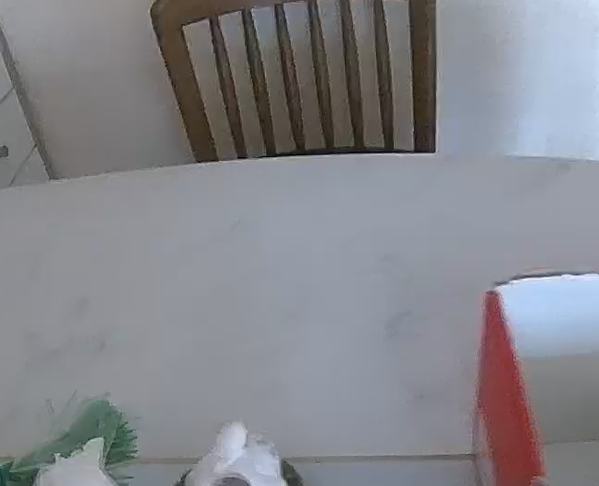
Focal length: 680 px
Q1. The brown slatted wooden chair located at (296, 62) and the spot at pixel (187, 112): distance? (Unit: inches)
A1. 8.2 inches

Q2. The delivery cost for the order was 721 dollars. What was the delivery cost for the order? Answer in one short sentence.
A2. The delivery cost was 721 dollars.

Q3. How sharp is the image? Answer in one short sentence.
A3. The image is somewhat soft and grainy.

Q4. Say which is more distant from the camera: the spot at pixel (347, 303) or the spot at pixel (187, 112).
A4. the spot at pixel (187, 112)

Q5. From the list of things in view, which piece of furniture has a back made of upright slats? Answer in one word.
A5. Chair

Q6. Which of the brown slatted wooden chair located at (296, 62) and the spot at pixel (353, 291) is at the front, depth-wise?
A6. the spot at pixel (353, 291)

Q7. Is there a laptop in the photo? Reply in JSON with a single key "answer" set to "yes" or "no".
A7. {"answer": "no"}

